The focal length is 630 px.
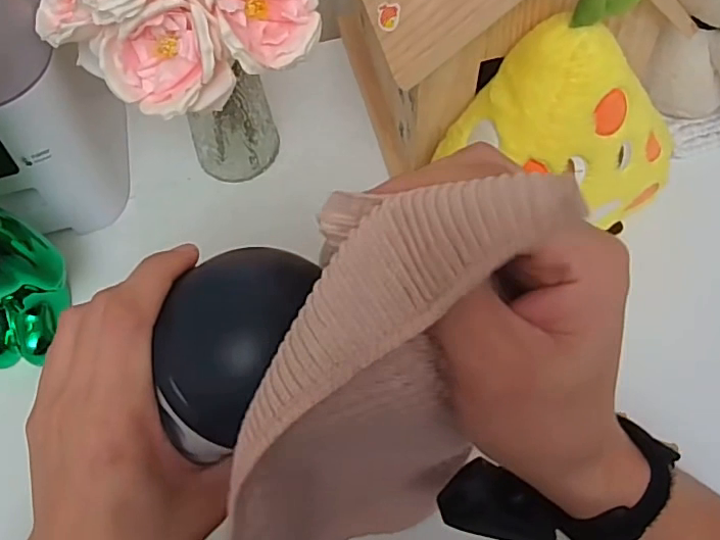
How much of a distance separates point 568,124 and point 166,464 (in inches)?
11.58

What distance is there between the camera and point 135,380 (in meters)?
0.210

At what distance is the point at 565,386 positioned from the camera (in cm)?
19.2

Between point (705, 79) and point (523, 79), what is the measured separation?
0.221 m

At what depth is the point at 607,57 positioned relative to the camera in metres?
0.344

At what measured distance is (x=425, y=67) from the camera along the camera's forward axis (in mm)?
368

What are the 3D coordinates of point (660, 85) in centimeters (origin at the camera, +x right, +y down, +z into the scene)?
(26.1, -14.7, 48.2)

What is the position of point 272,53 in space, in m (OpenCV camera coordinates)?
(-0.052, -0.128, 0.357)

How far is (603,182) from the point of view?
404 millimetres

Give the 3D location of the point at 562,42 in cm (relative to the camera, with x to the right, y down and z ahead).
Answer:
(12.4, -13.2, 34.8)

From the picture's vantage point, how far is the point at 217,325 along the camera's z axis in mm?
216

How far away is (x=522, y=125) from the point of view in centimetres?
37.7

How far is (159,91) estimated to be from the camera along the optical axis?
34.9 centimetres

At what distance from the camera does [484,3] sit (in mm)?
339
